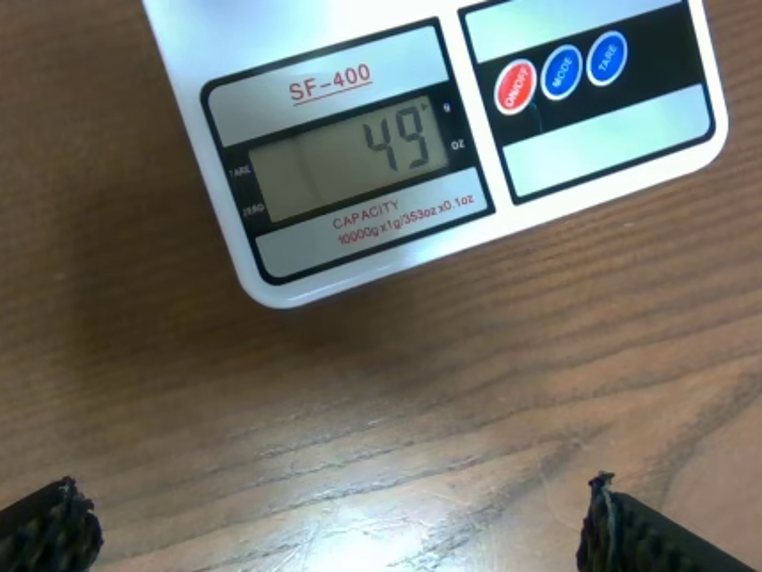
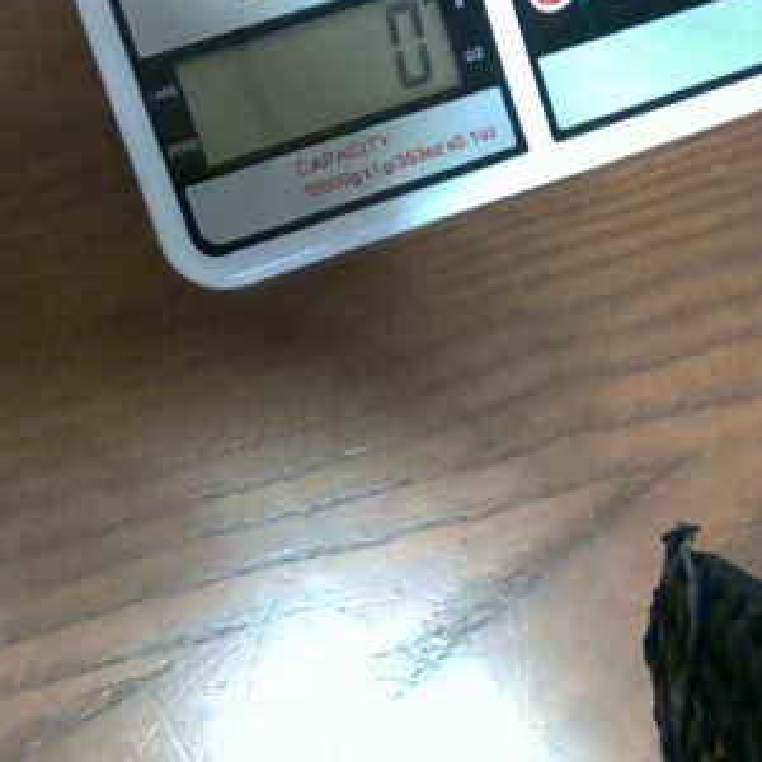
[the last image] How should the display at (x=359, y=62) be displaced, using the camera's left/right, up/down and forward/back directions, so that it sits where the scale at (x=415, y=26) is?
1.1 cm to the right, 0.7 cm up, 0.1 cm forward.
